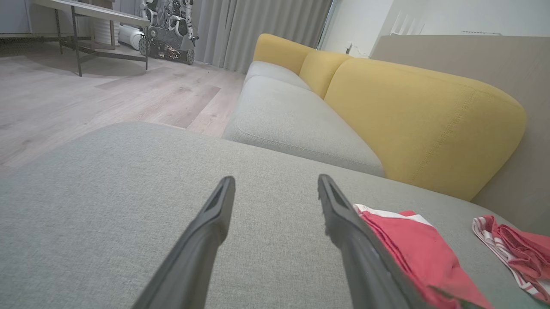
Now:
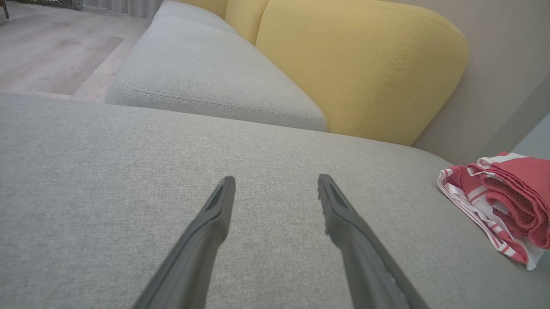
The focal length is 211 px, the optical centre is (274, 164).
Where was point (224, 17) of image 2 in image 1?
[299, 74]
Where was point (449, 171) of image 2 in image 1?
[482, 220]
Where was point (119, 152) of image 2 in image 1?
[255, 170]
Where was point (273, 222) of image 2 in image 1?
hidden
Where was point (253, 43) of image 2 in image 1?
[323, 98]
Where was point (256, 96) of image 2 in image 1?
[325, 143]
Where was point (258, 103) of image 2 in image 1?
[326, 149]
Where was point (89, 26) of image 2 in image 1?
[197, 77]
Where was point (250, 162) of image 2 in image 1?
hidden
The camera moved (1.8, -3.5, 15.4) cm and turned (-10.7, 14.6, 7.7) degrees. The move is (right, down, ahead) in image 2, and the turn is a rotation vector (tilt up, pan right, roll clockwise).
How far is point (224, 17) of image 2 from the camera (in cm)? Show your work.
Match in image 1: (299, 74)
Lens distortion: small
Corrected for the turn = (299, 74) rotated by (10.7, -14.6, -7.7) degrees = (228, 22)
Shift in y = 22 − 17 = 5 px, too small to triangulate
Depth ≈ 224.0 cm
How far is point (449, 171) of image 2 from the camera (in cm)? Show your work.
Match in image 1: (482, 220)
Lens distortion: too large to triangulate
Depth ≈ 32.8 cm
